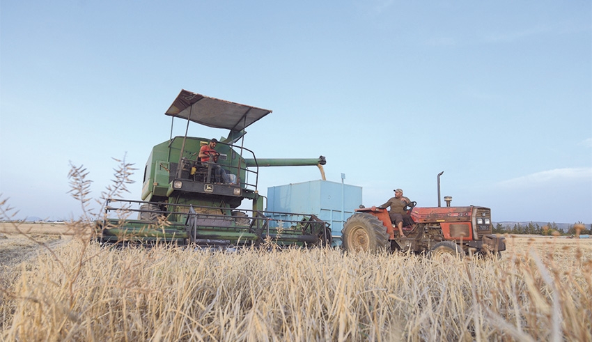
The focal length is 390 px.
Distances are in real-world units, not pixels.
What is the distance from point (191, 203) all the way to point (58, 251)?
365cm

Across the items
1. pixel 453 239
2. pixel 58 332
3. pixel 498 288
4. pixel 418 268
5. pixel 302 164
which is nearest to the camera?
pixel 58 332

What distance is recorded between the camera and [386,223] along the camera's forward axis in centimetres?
745

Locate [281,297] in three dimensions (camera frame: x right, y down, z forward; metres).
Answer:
(-0.08, 0.75, 2.28)

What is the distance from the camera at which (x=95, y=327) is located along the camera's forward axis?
174cm

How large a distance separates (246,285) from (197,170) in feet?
20.2

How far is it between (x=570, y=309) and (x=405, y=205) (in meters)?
6.48

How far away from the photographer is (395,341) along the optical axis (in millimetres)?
1317

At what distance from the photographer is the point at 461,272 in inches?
118

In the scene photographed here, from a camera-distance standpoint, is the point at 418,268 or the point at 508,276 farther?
the point at 418,268

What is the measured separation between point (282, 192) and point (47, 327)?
11008mm

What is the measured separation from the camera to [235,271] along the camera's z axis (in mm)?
3002

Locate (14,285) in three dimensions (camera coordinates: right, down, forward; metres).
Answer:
(-2.13, 0.86, 2.93)

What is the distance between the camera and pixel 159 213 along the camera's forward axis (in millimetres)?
7734

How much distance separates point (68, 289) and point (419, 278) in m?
2.30

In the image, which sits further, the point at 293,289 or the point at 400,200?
the point at 400,200

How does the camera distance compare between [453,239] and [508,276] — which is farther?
[453,239]

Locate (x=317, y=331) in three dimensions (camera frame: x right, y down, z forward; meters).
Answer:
(0.10, 0.71, 1.72)

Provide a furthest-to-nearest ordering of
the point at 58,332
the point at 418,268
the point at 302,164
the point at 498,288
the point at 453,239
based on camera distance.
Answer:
the point at 302,164, the point at 453,239, the point at 418,268, the point at 498,288, the point at 58,332

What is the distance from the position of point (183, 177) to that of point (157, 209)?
914 millimetres

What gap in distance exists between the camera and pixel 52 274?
279 cm

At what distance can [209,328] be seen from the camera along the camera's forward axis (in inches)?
72.3

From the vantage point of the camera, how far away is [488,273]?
3.03m
